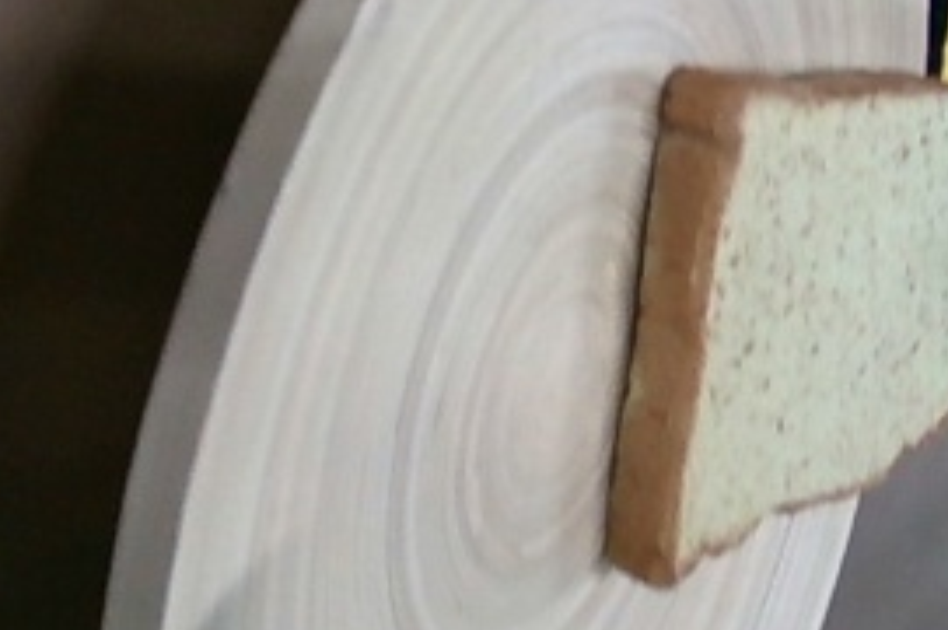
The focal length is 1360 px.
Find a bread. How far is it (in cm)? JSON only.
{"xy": [820, 250], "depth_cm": 31.4}
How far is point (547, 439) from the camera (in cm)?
26.2
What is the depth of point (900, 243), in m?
0.353
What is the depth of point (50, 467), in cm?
17.1
